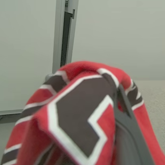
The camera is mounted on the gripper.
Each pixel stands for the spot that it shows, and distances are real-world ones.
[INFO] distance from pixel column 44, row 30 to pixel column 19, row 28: 8 cm
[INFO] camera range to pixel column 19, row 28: 70 cm
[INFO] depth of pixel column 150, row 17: 81 cm
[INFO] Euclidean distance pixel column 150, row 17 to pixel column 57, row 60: 43 cm
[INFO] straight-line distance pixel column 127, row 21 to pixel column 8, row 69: 50 cm
